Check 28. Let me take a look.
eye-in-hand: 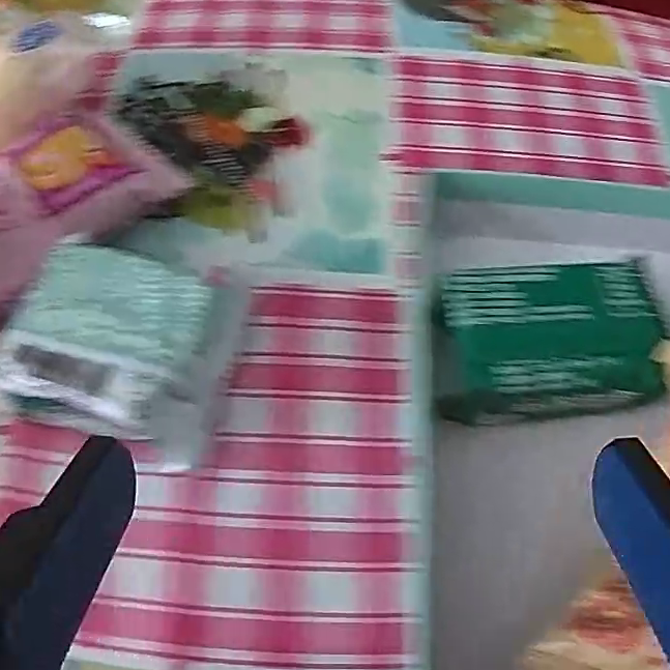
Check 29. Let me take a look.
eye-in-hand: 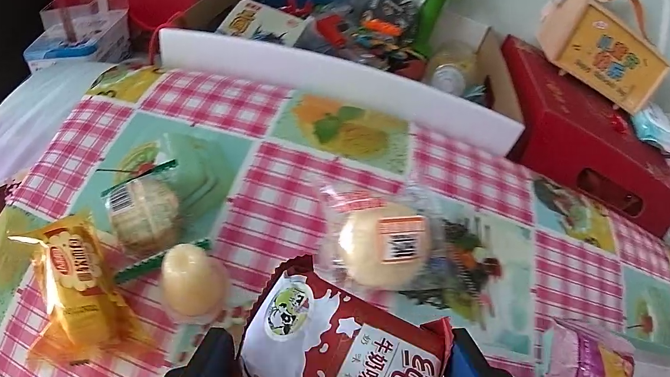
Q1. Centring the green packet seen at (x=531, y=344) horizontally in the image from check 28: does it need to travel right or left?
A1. Left.

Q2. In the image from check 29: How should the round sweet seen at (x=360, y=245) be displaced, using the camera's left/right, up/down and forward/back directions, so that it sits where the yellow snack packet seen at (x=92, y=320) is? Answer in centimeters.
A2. Left: 14.2 cm, down: 3.8 cm, back: 6.0 cm.

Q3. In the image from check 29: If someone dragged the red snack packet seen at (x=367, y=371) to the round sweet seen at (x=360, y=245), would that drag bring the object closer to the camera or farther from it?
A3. Farther.

